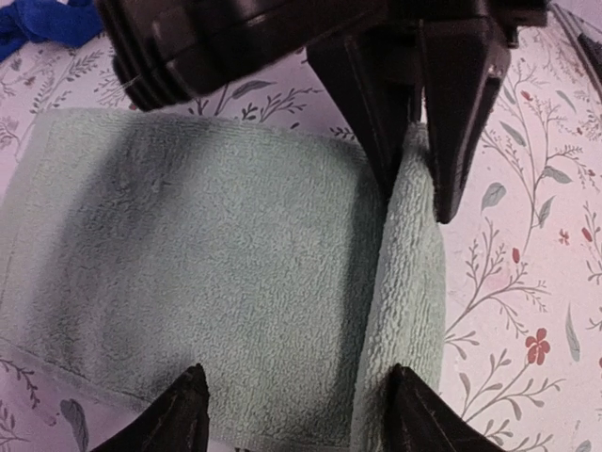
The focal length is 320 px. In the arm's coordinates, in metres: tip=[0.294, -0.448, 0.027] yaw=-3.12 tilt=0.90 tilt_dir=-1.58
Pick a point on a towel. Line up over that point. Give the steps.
Towel: pixel (170, 242)
Spot straight below the gripper: (298, 381)
Error right in the picture ~ -0.055 m
Error up in the picture ~ 0.056 m
Picture right, in the arm's axes = (cos(yaw), sin(yaw)) = (cos(-3.12), sin(-3.12)) = (-1.000, -0.022)
Picture up, in the arm's axes = (-sin(yaw), cos(yaw)) = (0.022, -1.000)
Move = error right * picture right + error up * picture up = -0.055 * (-1.000, -0.022) + 0.056 * (0.022, -1.000) = (0.056, -0.055) m
Goal = tip + move = (0.294, -0.448) + (0.056, -0.055) = (0.350, -0.503) m
Length of the move = sqrt(0.056**2 + (-0.055)**2) = 0.078 m
Lined up to begin with (within 0.02 m)? 0.078 >= 0.02, so no
